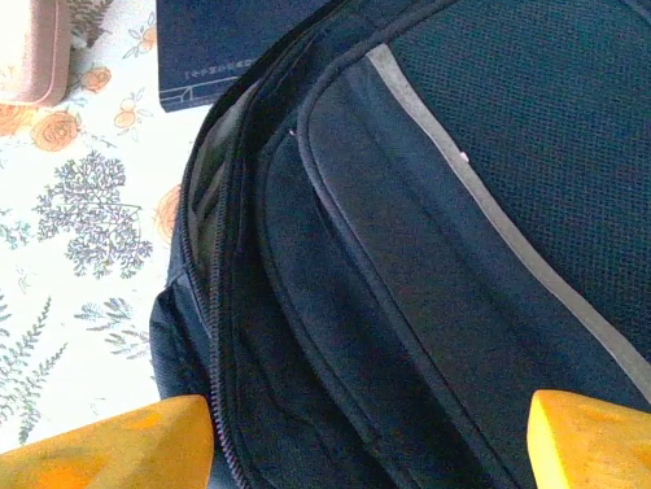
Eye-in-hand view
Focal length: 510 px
Query: From this vantage point, how far off is the surface at (638, 222)?
Result: Approx. 17.1 centimetres
Query: What's nearer the camera in this picture, the surface at (598, 121) or the surface at (180, 158)?
Result: The surface at (598, 121)
Query: How far from the camera would you say the surface at (199, 20) is?
Result: Approx. 30.8 centimetres
Query: What distance is the surface at (381, 42) from the camera at?
Result: Approx. 20.4 centimetres
Query: How far away from the viewer does the surface at (158, 455) sit?
Result: Approx. 7.5 centimetres
Query: What's the camera depth reading for the surface at (125, 127)?
Result: Approx. 30.0 centimetres
